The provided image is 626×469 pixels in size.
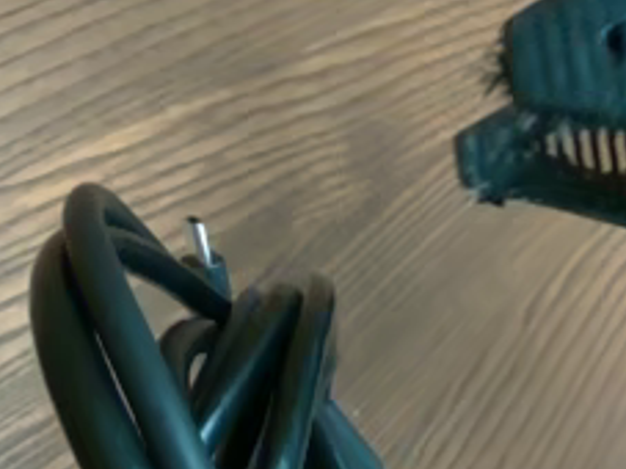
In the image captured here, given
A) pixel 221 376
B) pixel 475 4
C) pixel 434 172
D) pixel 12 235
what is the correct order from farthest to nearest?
pixel 475 4 → pixel 434 172 → pixel 12 235 → pixel 221 376

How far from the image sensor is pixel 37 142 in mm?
306

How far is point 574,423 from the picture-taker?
18.03 inches

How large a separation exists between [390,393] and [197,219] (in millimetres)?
112

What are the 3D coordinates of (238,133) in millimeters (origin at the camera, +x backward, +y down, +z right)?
(-372, -41, -32)

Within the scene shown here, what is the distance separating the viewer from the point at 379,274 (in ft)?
1.31

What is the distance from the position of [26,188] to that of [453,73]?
0.900 feet

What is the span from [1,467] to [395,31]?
0.31 metres

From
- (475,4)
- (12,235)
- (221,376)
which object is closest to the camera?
(221,376)

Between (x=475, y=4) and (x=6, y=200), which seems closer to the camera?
(x=6, y=200)

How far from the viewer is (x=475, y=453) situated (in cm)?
40.0

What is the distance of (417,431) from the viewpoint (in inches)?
14.98

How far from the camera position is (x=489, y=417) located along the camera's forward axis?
414 mm

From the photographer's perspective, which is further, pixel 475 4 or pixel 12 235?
pixel 475 4

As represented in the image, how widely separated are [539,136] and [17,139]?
170 mm

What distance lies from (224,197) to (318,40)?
0.11 m

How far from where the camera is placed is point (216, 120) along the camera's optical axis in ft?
1.20

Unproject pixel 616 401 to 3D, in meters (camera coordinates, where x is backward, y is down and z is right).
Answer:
(-0.489, 0.090, 0.162)

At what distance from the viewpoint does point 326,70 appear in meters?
0.42

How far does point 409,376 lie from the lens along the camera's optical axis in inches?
15.30

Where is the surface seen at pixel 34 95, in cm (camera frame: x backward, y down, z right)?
(-31.2, -4.9, -9.8)

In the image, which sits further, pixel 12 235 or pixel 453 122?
pixel 453 122

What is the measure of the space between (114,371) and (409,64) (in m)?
0.41
